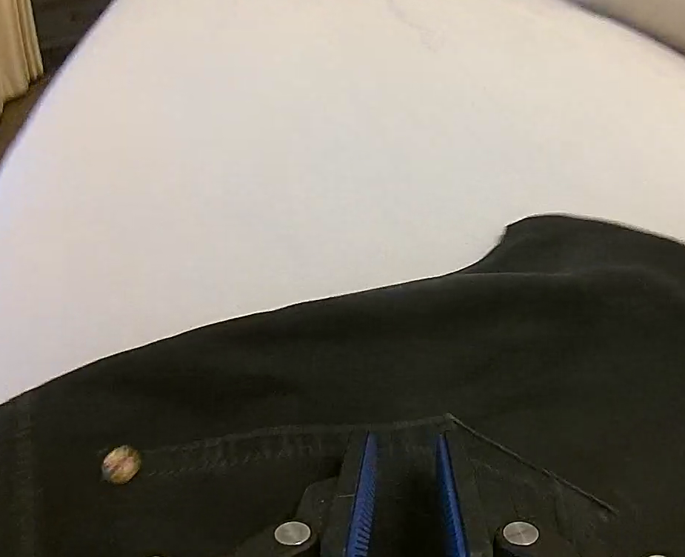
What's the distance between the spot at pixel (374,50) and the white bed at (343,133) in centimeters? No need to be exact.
16 cm

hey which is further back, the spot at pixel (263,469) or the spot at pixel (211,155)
the spot at pixel (211,155)

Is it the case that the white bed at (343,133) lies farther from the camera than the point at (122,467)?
yes

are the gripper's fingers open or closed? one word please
open

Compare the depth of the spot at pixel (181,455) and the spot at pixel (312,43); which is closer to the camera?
the spot at pixel (181,455)

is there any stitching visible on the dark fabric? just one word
yes

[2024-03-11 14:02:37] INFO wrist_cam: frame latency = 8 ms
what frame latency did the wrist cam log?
the logged frame latency was 8 ms.

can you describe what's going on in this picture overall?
a piece of dark clothing with visible stitching and a round button is laid out on a broad white surface that looks like a bed. a gripper with two blue-lined fingers reaches in from the bottom edge. there's a bit of cream curtain in the top left corner.

